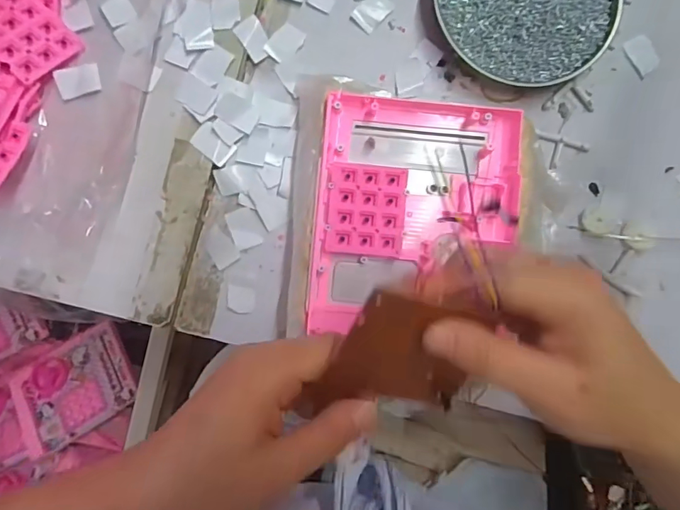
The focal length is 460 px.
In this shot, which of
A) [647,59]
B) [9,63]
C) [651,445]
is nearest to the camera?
[651,445]

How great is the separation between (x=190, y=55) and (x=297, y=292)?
18.8cm

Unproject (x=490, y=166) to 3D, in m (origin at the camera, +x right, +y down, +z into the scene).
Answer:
(0.104, -0.061, 0.313)

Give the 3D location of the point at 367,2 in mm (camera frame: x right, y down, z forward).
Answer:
(21, -193, 339)

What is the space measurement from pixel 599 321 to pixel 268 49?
0.282 metres

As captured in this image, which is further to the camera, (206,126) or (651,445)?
(206,126)

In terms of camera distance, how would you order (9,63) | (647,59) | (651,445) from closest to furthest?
(651,445) → (9,63) → (647,59)

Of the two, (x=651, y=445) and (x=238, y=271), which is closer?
(x=651, y=445)

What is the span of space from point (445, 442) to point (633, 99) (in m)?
0.322

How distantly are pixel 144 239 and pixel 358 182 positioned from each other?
0.516 ft

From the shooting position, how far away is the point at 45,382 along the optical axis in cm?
68.2

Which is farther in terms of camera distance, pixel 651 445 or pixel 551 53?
pixel 551 53

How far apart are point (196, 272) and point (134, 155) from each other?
96 millimetres

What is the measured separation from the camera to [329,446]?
0.231m

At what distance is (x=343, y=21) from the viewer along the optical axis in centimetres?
34.0

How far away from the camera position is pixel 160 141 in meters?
0.333

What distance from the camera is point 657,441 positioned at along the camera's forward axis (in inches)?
8.02

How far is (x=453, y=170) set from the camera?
1.033 ft

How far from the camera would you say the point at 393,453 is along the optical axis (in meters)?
0.403

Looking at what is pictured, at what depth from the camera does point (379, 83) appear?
0.343 m

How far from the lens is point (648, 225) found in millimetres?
350

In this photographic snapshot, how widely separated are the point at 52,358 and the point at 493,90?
69.2 centimetres

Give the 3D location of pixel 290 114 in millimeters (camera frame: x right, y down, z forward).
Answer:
(-36, -106, 339)
